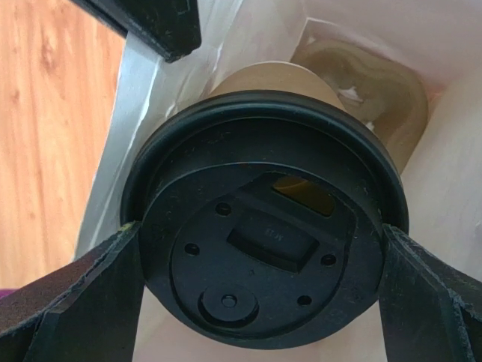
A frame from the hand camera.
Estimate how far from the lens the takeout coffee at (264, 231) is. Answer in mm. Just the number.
142
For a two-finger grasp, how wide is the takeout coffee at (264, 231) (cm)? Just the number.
8.2
